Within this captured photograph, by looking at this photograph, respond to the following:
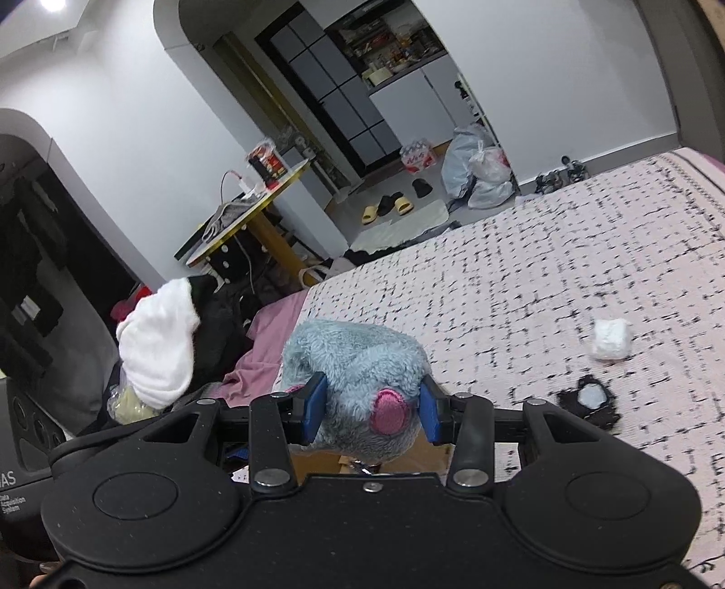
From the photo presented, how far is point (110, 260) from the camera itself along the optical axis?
220.5cm

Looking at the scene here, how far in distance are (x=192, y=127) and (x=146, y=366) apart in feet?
4.55

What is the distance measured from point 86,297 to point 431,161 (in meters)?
2.99

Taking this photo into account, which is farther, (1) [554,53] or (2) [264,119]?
(2) [264,119]

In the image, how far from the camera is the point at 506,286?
0.46 metres

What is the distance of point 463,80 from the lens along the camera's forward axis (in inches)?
49.52

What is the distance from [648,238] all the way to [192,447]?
510mm

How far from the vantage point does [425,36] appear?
2.11m

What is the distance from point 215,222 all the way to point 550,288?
96.7 cm

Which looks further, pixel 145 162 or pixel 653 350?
pixel 145 162

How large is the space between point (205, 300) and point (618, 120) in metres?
1.73

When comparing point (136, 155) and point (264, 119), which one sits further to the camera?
point (264, 119)

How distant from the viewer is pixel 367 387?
0.440ft

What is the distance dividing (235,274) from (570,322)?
154.9 centimetres

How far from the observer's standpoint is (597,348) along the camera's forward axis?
285 millimetres

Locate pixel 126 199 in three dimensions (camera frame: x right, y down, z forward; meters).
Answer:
(-1.283, -0.520, 1.362)

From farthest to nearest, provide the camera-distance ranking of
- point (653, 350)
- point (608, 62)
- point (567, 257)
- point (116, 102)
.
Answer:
1. point (116, 102)
2. point (608, 62)
3. point (567, 257)
4. point (653, 350)

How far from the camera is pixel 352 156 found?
10.797 feet

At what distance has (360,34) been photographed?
2.31 meters

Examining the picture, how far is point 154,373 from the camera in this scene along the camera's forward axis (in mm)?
737

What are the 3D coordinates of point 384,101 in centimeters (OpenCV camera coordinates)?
(9.0, -156.7, 235.7)

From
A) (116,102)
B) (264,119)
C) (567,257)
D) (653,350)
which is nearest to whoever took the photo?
(653,350)

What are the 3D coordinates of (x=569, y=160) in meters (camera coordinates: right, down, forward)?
(0.886, -0.625, 1.244)
